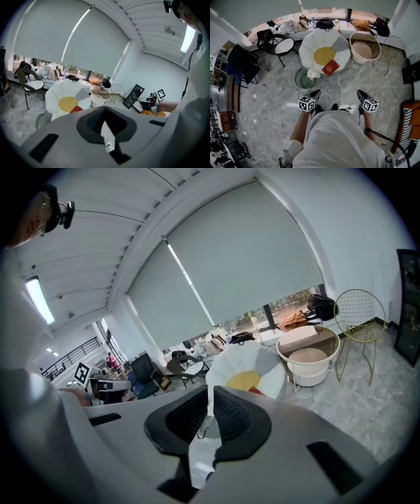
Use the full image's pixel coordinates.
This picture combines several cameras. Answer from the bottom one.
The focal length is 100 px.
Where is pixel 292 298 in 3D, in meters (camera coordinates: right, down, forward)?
(1.194, -0.570, 1.177)

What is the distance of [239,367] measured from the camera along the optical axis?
3.827 ft

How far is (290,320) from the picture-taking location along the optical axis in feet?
3.436

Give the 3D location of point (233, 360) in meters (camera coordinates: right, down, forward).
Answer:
(0.265, 0.288, 1.189)

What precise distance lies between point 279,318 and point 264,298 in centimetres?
48.5

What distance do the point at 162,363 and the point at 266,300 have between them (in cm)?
256.7

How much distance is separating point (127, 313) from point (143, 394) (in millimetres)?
1945

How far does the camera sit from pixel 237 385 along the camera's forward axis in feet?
3.322

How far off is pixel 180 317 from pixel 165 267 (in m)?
0.916

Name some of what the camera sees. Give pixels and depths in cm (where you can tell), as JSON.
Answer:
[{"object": "book", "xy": [255, 391]}, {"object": "seat", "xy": [253, 362], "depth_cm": 106.5}]

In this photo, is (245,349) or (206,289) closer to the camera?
(245,349)

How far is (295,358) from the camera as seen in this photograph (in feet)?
2.886

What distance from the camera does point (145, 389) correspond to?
4.870ft

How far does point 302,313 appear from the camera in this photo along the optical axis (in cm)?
99.7

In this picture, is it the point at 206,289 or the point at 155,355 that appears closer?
the point at 206,289

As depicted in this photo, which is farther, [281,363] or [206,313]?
[206,313]

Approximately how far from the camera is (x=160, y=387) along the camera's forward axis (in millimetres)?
1400

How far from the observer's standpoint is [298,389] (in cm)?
72.4
